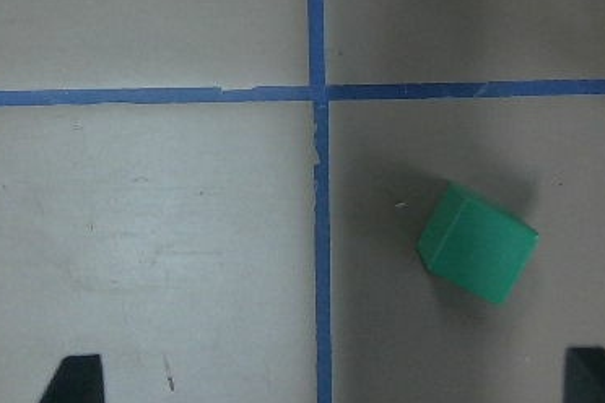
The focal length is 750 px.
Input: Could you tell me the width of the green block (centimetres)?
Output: 6.0 cm.
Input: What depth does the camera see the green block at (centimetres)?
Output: 43.4 cm.
